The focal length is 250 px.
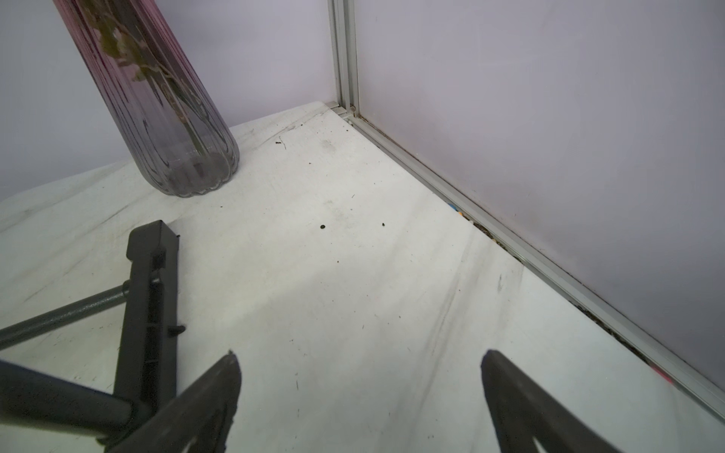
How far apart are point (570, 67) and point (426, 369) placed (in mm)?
236

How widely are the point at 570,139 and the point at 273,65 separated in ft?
1.33

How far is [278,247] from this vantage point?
0.799 feet

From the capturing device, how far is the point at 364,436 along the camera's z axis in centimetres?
15.0

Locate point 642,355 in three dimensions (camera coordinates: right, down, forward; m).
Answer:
(0.216, 0.096, 0.193)

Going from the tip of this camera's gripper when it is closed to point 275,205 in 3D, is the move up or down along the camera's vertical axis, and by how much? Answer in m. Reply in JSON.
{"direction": "up", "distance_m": 0.067}

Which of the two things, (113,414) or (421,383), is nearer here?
(113,414)

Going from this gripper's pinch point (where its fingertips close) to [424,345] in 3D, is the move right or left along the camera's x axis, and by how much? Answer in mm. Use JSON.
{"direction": "right", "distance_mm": 47}

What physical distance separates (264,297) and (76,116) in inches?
13.85

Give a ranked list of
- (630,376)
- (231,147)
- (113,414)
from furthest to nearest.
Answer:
(231,147) → (630,376) → (113,414)

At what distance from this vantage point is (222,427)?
85 mm

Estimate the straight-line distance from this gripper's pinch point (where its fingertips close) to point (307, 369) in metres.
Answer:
0.10

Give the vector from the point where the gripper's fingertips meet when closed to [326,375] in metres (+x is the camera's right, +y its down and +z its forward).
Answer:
(-0.022, 0.046, 0.076)

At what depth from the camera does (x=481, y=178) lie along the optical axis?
30.8 centimetres

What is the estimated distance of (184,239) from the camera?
0.825 feet

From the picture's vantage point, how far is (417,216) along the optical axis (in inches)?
10.48

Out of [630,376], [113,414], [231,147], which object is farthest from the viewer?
[231,147]

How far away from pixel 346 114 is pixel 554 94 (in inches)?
12.48

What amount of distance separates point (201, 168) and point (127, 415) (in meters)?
0.21

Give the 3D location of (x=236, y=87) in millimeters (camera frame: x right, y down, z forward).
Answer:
(-189, -194, 394)

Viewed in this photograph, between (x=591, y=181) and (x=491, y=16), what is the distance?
0.522 ft

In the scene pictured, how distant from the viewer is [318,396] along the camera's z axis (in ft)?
0.54

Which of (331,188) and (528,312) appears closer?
(528,312)

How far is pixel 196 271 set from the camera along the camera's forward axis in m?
0.23

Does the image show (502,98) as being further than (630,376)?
Yes

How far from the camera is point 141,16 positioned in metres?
0.20

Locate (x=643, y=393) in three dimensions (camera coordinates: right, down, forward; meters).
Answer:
(0.179, 0.101, 0.159)
